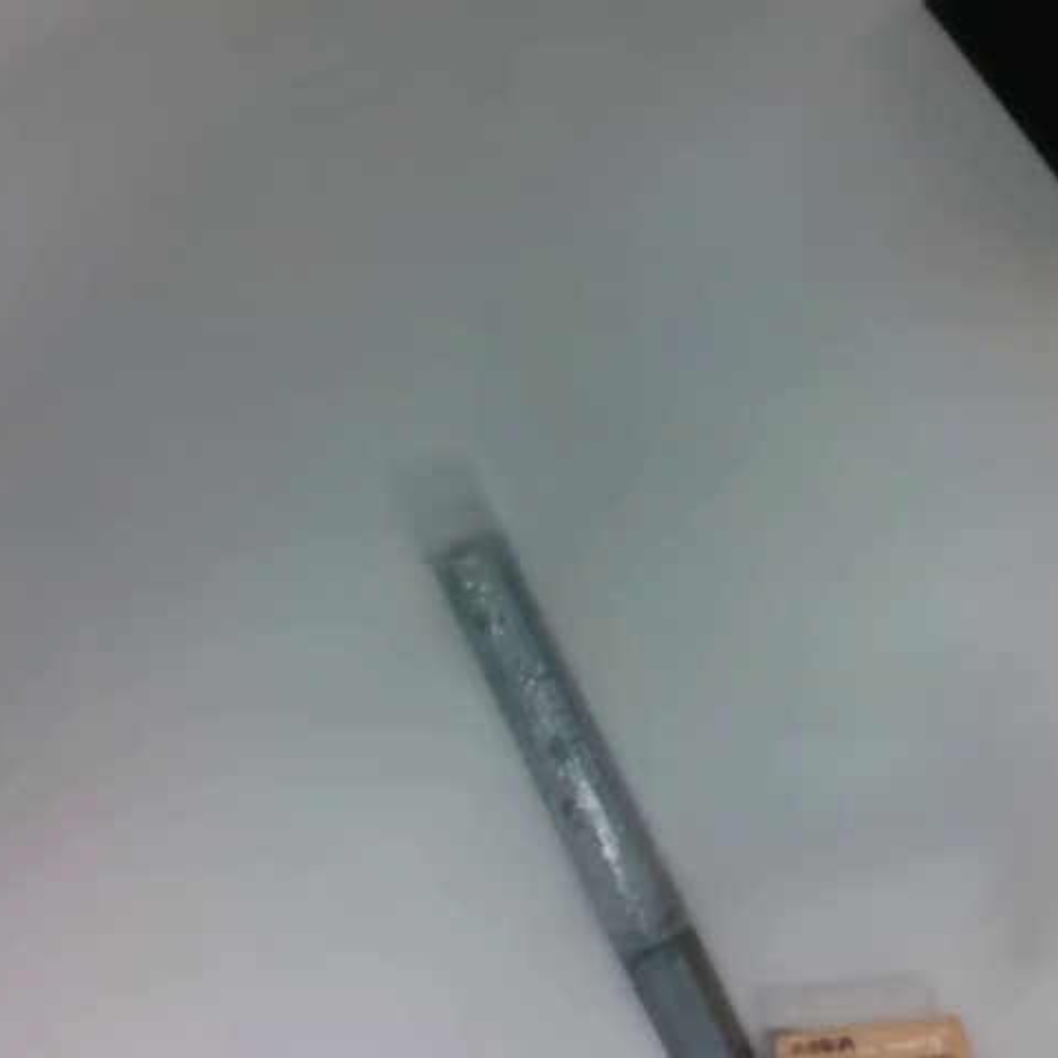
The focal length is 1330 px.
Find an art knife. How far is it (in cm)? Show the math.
Position in the image: (576, 796)
Edge pixels: (534, 783), (607, 747)
Size in pixels = √((607 − 534)² + (783 − 747)²) = 81 px
True size ≈ 1.5 cm
Distance = focal length × true size ÷ size in pixels = 1330 × 1.5 ÷ 81 = 24.6 cm
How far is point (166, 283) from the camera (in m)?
0.270
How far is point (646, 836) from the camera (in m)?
0.244
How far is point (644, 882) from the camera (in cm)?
24.0
